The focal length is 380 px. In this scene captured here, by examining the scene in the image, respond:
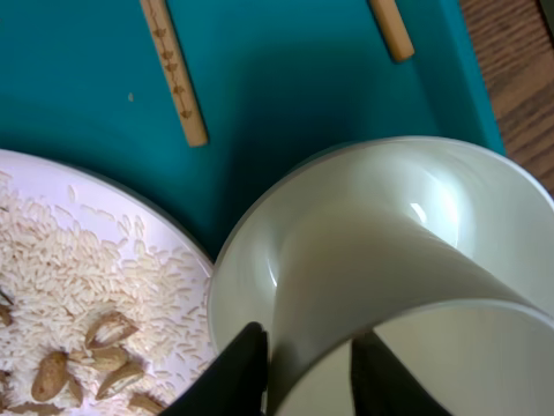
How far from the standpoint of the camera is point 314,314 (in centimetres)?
8.4

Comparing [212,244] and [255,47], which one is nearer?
[255,47]

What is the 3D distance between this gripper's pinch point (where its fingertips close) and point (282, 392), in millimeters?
20

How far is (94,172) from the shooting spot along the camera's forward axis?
0.484 ft

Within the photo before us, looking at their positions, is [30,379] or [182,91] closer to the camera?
[182,91]

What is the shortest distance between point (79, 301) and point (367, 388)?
136mm

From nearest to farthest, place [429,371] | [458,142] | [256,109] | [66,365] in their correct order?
1. [458,142]
2. [429,371]
3. [256,109]
4. [66,365]

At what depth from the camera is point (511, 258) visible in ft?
0.39

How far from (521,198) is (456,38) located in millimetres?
55

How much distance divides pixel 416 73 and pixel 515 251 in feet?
0.23

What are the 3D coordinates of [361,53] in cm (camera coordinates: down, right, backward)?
(-5.5, 3.0, -13.1)

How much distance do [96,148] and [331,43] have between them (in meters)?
0.10

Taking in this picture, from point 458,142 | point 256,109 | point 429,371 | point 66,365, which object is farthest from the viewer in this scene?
point 66,365

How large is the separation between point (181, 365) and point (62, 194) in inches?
3.70

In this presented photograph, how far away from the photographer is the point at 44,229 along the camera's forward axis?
0.489 feet

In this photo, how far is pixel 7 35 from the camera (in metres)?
0.13

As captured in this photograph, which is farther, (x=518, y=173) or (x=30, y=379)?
(x=30, y=379)

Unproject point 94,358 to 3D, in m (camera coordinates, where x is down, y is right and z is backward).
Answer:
(0.067, -0.081, -0.173)

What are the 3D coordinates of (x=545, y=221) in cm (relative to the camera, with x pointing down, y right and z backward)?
(0.4, 8.0, -10.5)

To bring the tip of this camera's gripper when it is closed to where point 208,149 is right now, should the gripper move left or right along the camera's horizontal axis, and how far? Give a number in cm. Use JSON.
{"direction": "left", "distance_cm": 3.3}

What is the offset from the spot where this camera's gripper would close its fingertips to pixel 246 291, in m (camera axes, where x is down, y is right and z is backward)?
(-0.006, -0.017, -0.029)

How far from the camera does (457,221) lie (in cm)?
12.9

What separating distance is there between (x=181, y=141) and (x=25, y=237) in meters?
0.07

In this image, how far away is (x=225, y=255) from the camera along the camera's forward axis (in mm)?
111

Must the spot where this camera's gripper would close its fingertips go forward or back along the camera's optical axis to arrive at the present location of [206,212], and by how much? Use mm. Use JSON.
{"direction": "forward", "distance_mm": 59}

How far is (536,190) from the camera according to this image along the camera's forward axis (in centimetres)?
9.9

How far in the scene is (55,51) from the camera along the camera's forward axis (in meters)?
0.13
